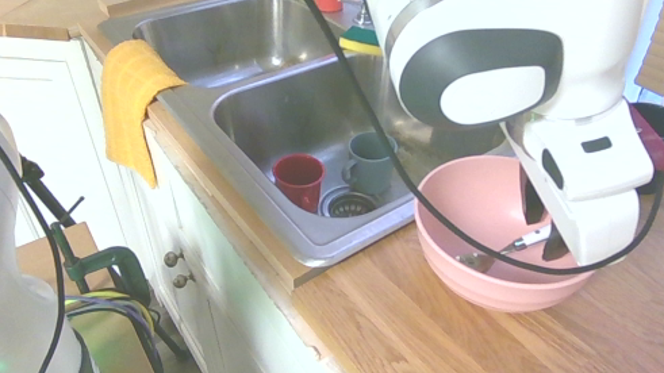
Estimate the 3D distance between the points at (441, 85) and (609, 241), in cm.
19.1
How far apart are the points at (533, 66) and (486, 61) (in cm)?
3.3
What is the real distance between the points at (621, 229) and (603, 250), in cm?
2.4
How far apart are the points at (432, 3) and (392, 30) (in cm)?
3.5
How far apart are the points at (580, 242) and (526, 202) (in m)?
0.16
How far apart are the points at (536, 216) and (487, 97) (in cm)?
28.0
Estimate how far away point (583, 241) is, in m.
0.41
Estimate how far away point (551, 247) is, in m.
0.52
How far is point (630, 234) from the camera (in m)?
0.41
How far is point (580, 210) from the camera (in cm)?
39.8
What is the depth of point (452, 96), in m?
0.36
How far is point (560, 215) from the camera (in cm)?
45.2
